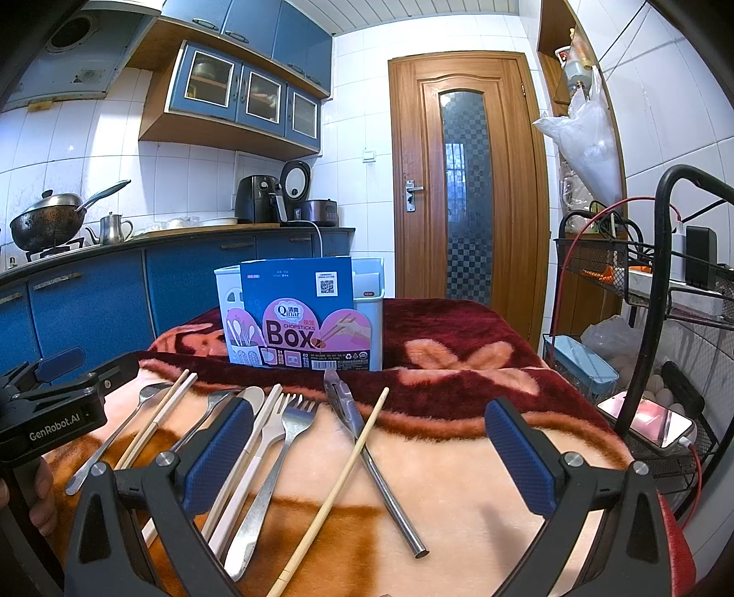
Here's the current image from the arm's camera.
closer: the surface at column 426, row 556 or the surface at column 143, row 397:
surface at column 426, row 556
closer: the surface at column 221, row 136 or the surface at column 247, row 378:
surface at column 247, row 378
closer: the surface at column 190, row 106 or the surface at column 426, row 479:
surface at column 426, row 479
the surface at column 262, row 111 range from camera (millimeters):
1073
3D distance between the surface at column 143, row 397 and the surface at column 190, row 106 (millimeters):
1175
